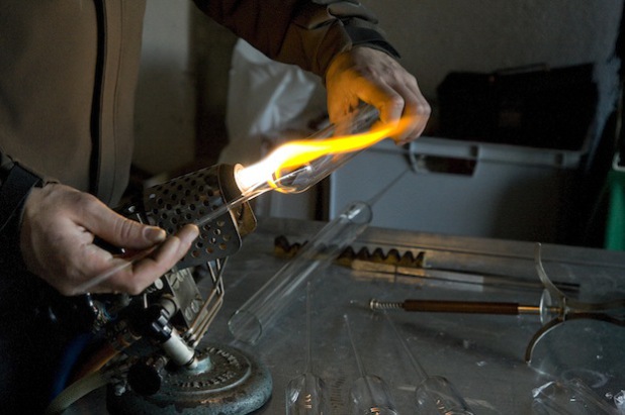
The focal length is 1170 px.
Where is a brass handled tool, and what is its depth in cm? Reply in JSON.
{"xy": [456, 307], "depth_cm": 120.1}
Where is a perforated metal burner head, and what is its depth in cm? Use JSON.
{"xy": [196, 209], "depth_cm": 94.7}
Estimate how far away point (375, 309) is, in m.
1.229
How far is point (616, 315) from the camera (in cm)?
116.8
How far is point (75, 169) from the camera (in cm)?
113.8
